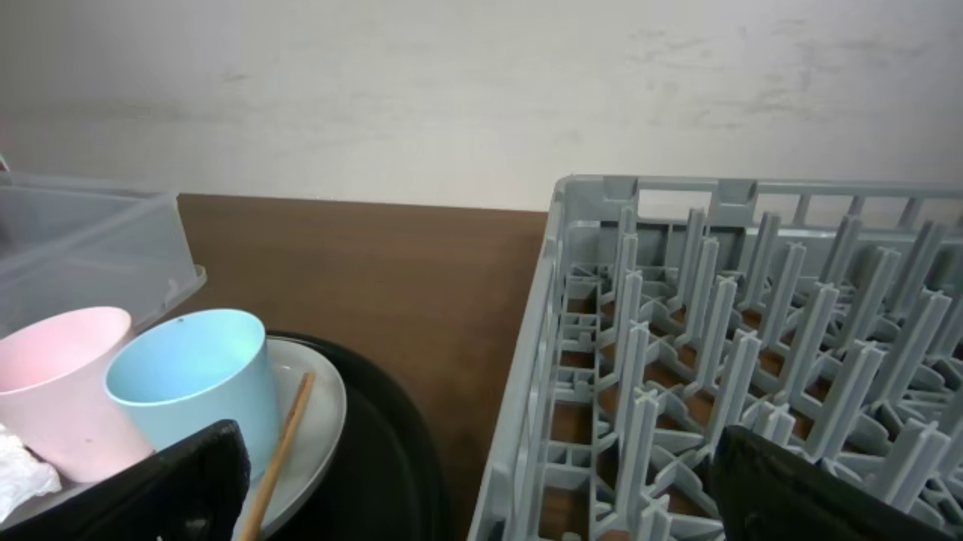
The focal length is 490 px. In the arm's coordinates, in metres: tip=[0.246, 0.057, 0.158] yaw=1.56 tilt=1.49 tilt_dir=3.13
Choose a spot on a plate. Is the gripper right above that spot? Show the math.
Plate: at (295, 359)
Going straight down, the gripper lands: below the picture
Offset right in the picture: about -0.144 m
Offset up in the picture: about 0.216 m
Picture right, in the arm's axes = (cos(yaw), sin(yaw)) = (cos(1.56), sin(1.56)) = (0.011, 1.000)
Picture up, in the arm's axes = (-sin(yaw), cos(yaw)) = (-1.000, 0.011)
Move = offset right * picture right + offset up * picture up = -0.144 * (0.011, 1.000) + 0.216 * (-1.000, 0.011) = (-0.218, -0.142) m
New position = tip + move = (0.246, 0.057) + (-0.218, -0.142) = (0.028, -0.085) m
Length of the move = sqrt((-0.218)^2 + (-0.142)^2) = 0.260 m
Lined up (within 0.02 m)? 0.260 >= 0.02, so no
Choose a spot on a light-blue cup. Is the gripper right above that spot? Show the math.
Light-blue cup: at (188, 374)
Going straight down, the gripper lands: below the picture
Offset right in the picture: about -0.173 m
Offset up in the picture: about 0.147 m
Picture right, in the arm's axes = (cos(yaw), sin(yaw)) = (cos(1.56), sin(1.56)) = (0.011, 1.000)
Picture up, in the arm's axes = (-sin(yaw), cos(yaw)) = (-1.000, 0.011)
Move = offset right * picture right + offset up * picture up = -0.173 * (0.011, 1.000) + 0.147 * (-1.000, 0.011) = (-0.149, -0.171) m
New position = tip + move = (0.246, 0.057) + (-0.149, -0.171) = (0.097, -0.114) m
Length of the move = sqrt((-0.149)^2 + (-0.171)^2) = 0.227 m
Lined up (within 0.02 m)? 0.227 >= 0.02, so no
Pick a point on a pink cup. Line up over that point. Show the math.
Pink cup: at (75, 429)
Going straight down, the gripper lands: below the picture
Offset right in the picture: about -0.219 m
Offset up in the picture: about 0.116 m
Picture right, in the arm's axes = (cos(yaw), sin(yaw)) = (cos(1.56), sin(1.56)) = (0.011, 1.000)
Picture up, in the arm's axes = (-sin(yaw), cos(yaw)) = (-1.000, 0.011)
Move = offset right * picture right + offset up * picture up = -0.219 * (0.011, 1.000) + 0.116 * (-1.000, 0.011) = (-0.118, -0.218) m
New position = tip + move = (0.246, 0.057) + (-0.118, -0.218) = (0.128, -0.161) m
Length of the move = sqrt((-0.118)^2 + (-0.218)^2) = 0.248 m
Lined up already (within 0.02 m)? 0.248 >= 0.02, so no
